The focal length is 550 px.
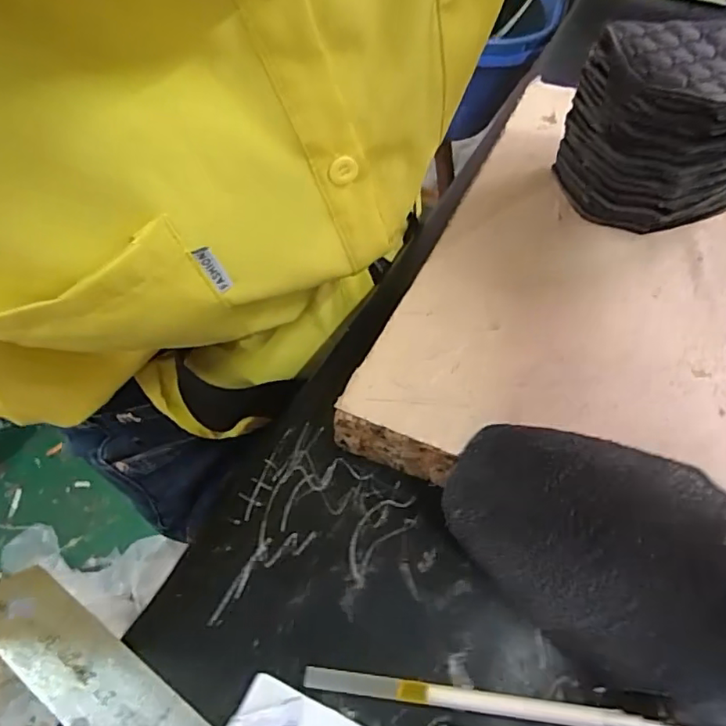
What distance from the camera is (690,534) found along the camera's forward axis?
0.626 ft

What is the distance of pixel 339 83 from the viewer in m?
0.209

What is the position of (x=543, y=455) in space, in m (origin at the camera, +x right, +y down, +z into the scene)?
(0.069, 0.036, 0.213)

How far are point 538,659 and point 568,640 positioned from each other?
0.012 m

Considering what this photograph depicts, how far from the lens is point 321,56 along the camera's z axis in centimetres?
20.0

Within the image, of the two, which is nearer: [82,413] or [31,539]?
[82,413]

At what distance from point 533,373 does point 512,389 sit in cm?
1.4

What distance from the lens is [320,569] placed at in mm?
202

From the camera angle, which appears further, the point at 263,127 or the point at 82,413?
the point at 82,413

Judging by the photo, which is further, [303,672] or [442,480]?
[442,480]

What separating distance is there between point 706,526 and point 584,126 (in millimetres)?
233

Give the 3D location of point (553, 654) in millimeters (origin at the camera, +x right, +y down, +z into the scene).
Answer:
(65, 99, 188)

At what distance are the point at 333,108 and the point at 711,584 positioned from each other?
0.213m

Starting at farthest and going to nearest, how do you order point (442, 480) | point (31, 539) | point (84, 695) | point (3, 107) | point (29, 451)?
point (29, 451) → point (31, 539) → point (442, 480) → point (84, 695) → point (3, 107)

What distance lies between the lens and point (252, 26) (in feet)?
0.597

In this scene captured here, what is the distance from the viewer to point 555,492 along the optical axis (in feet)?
0.667

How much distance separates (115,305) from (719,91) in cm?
28.7

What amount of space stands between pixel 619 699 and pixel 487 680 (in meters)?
0.043

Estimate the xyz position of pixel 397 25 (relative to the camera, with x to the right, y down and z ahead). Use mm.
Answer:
(13, -127, 212)

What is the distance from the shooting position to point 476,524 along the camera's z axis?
8.04 inches

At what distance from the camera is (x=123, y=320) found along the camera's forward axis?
19.6 cm

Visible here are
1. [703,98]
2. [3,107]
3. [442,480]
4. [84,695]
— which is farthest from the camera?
[703,98]

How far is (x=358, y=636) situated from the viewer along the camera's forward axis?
0.188 meters
